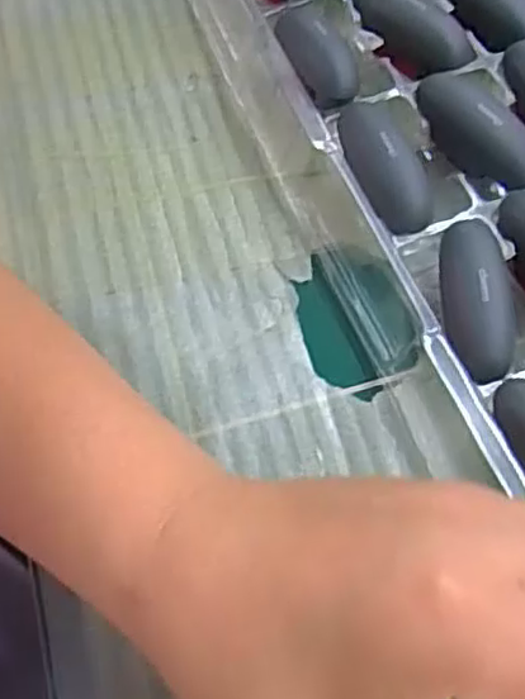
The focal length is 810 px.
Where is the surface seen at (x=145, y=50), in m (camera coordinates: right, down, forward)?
(-0.061, -0.157, 0.406)

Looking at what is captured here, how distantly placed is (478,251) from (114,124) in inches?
7.46

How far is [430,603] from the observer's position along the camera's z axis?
18.6 cm

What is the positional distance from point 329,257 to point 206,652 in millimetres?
202

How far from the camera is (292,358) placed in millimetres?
344

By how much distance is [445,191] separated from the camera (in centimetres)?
35.5

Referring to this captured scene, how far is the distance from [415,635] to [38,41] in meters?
0.352

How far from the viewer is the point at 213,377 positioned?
0.338 metres

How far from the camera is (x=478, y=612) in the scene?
18.5 centimetres

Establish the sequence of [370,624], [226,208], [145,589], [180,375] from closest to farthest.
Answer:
[370,624], [145,589], [180,375], [226,208]

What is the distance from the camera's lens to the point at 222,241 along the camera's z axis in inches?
14.43

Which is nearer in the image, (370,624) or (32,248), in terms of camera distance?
(370,624)

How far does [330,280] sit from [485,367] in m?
0.083

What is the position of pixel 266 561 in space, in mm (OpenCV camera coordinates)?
(1, 51, 203)

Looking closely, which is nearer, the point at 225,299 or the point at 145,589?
the point at 145,589

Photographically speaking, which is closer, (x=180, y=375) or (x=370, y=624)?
(x=370, y=624)

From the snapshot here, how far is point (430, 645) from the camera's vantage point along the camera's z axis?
0.607ft

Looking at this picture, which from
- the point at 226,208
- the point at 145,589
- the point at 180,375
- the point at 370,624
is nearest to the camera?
the point at 370,624

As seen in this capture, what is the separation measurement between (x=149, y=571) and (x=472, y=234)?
0.192 meters

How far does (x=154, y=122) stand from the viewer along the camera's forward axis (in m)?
0.393

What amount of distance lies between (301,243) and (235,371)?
0.069 metres

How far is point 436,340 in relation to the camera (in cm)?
31.0

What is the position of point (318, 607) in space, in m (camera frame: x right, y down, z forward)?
(0.013, 0.059, 0.193)
